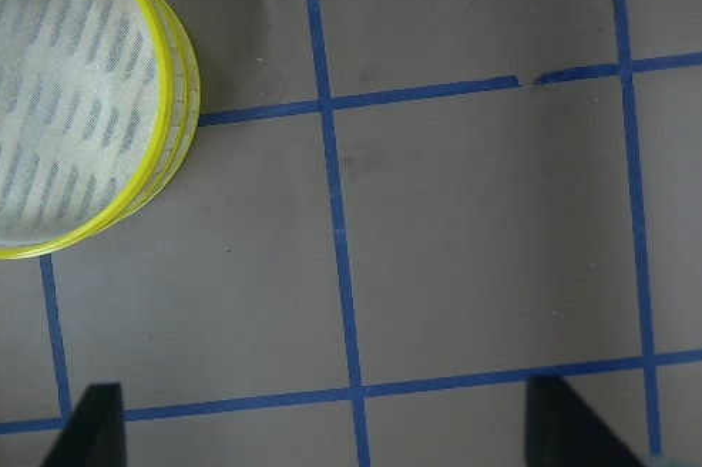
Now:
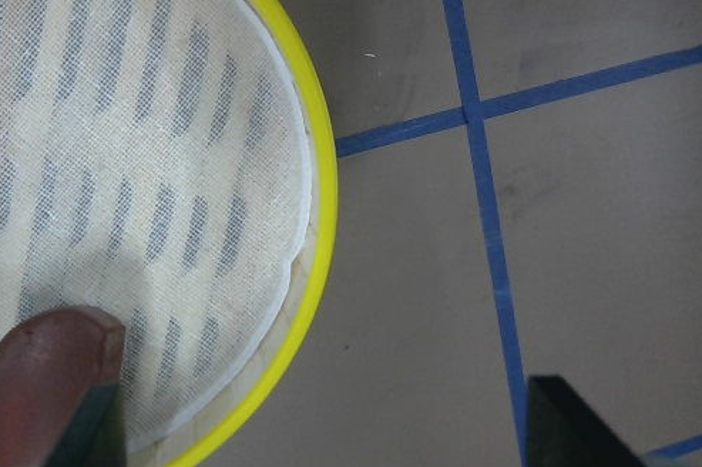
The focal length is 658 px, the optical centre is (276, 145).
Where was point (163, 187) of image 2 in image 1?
[95, 99]
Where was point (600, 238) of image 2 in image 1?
[413, 204]
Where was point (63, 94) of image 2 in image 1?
[52, 43]
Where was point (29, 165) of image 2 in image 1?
[30, 78]
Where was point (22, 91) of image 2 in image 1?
[32, 39]
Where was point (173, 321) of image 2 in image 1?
[92, 175]
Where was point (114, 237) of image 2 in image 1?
[67, 122]
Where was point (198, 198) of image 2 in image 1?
[113, 108]
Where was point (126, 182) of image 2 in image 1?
[77, 94]
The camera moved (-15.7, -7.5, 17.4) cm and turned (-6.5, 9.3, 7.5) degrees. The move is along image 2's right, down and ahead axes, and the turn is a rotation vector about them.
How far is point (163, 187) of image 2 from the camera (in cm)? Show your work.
In image 1: (95, 99)
Lens distortion: small
Corrected for the turn = (95, 99) rotated by (6.5, -9.3, -7.5) degrees = (-39, 51)
Shift in x = -39 - 163 = -202 px
Pixels from centre = -39 - 276 = -315 px
Depth = (focal length * move right - pixels from centre * move ahead) / shift = (658 * (-15.7) - (-315) * 17.4) / (-202) = (-10330.6 - (-5481)) / (-202) = -4849.6 / (-202) = 24.0 cm
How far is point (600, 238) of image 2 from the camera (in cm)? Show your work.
In image 1: (413, 204)
Lens distortion: small
Corrected for the turn = (413, 204) rotated by (6.5, -9.3, -7.5) degrees = (306, 118)
Shift in x = 306 - 600 = -294 px
Pixels from centre = 306 - 276 = 30 px
Depth = (focal length * move right - pixels from centre * move ahead) / shift = (658 * (-15.7) - 30 * 17.4) / (-294) = (-10330.6 - 522) / (-294) = -10852.6 / (-294) = 36.9 cm
